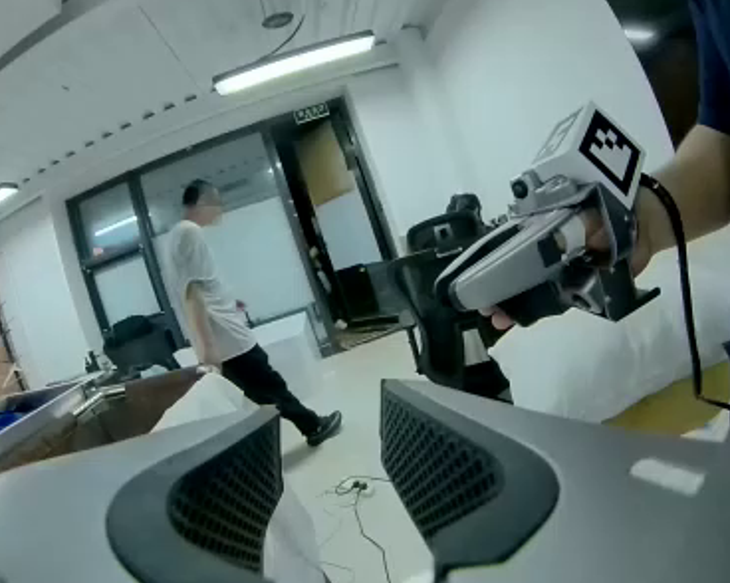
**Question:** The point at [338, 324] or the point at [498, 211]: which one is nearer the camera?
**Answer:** the point at [498, 211]

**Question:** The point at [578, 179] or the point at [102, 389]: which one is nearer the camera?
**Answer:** the point at [578, 179]

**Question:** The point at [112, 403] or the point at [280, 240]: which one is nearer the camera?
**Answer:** the point at [112, 403]

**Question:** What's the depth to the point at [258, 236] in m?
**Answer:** 2.93 m

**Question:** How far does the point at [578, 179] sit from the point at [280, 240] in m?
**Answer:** 2.99 m

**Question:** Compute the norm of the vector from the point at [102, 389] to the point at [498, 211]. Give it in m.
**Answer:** 2.76 m

